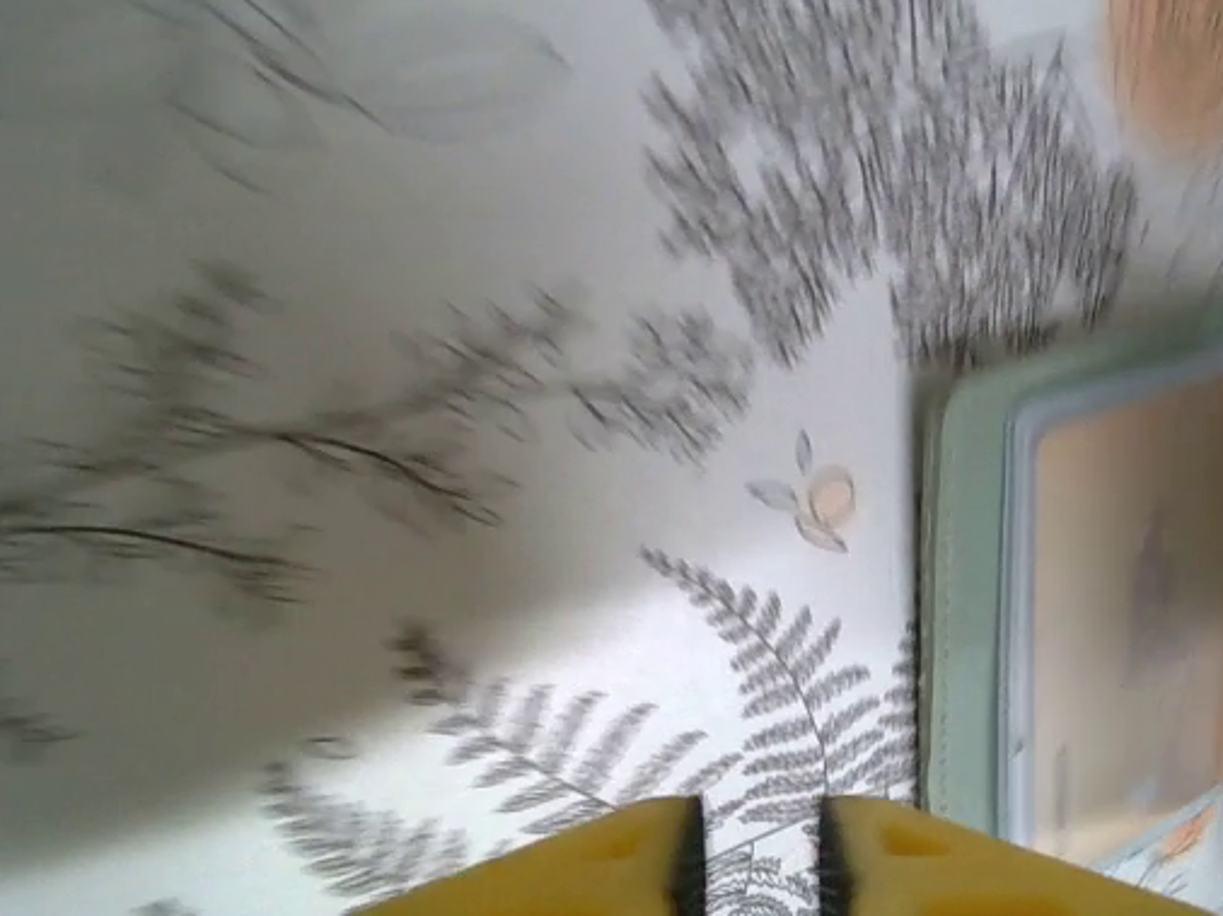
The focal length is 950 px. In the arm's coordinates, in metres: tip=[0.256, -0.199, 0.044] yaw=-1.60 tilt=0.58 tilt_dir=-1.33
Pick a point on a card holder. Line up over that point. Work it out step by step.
Card holder: pixel (1173, 588)
Where the gripper would land: (627, 700)
Error right in the picture ≈ 0.095 m
Error up in the picture ≈ -0.003 m
Picture right, in the arm's axes = (cos(yaw), sin(yaw)) = (cos(-1.60), sin(-1.60)) = (-0.029, -1.000)
Picture up, in the arm's axes = (-sin(yaw), cos(yaw)) = (1.000, -0.029)
Move = error right · picture right + error up · picture up = 0.095 · (-0.029, -1.000) + (-0.003) · (1.000, -0.029) = (-0.006, -0.095) m
New position = tip + move = (0.256, -0.199) + (-0.006, -0.095) = (0.250, -0.294) m
Length of the move = √((-0.006)² + (-0.095)²) = 0.095 m
Lined up already (within 0.02 m)? 0.095 ≥ 0.02, so no
